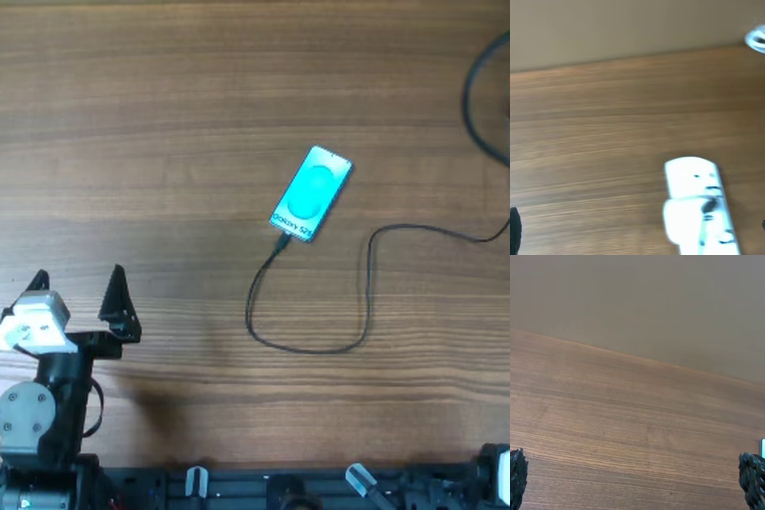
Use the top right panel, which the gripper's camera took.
Is the socket at column 704, row 223 more distant from the camera than 17 cm?
Options: Yes | No
Yes
between the surface at column 740, row 158 and the surface at column 728, row 243 which is further from camera
Options: the surface at column 740, row 158 | the surface at column 728, row 243
the surface at column 740, row 158
How much farther into the scene does the surface at column 718, row 174 lie than the surface at column 674, row 216?
Options: 3.7 cm | 14.4 cm | 7.3 cm
7.3 cm
From this vantage point, how far off is the surface at column 652, row 50?
Options: 47.8 cm | 26.1 cm
47.8 cm
Estimate how far the surface at column 739, row 112 lies from the socket at column 704, row 223 in the physical scene.
Options: 10.7 cm | 39.4 cm | 20.5 cm | 5.6 cm
20.5 cm
